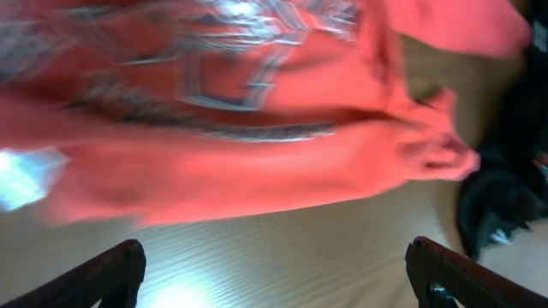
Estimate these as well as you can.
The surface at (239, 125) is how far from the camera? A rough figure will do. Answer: approx. 0.23 m
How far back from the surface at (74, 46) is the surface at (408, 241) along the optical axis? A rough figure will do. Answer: approx. 0.14 m
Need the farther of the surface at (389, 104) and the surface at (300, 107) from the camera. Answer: the surface at (389, 104)
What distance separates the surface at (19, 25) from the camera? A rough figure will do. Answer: approx. 0.17 m
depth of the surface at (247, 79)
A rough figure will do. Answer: approx. 0.23 m
